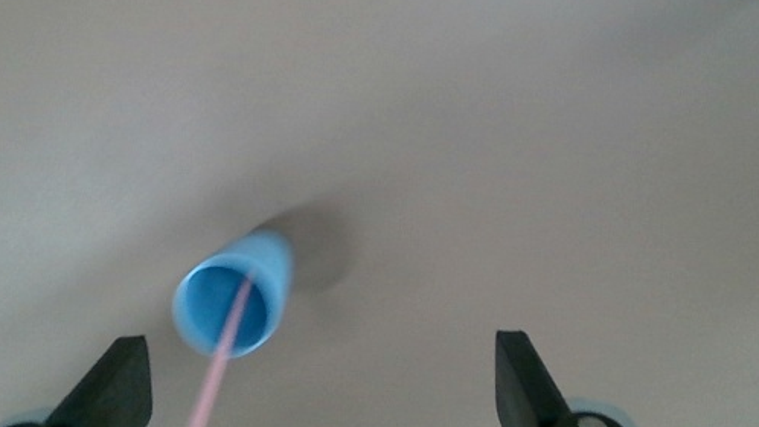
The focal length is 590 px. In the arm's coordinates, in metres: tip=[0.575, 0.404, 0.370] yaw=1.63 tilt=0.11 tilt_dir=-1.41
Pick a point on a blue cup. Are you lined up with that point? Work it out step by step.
Blue cup: at (259, 255)
Spot straight below the gripper: (394, 141)
Error right in the image ≈ -0.108 m
Error up in the image ≈ -0.084 m
Image right, in the arm's axes = (cos(yaw), sin(yaw)) = (cos(1.63), sin(1.63)) = (-0.059, 0.998)
Image up, in the arm's axes = (-sin(yaw), cos(yaw)) = (-0.998, -0.059)
Move = error right × image right + error up × image up = -0.108 × (-0.059, 0.998) + (-0.084) × (-0.998, -0.059) = (0.090, -0.103) m
Goal = tip + move = (0.575, 0.404) + (0.090, -0.103) = (0.665, 0.301) m
Length of the move = √(0.090² + (-0.103)²) = 0.137 m
Lined up (within 0.02 m)? 0.137 ≥ 0.02, so no
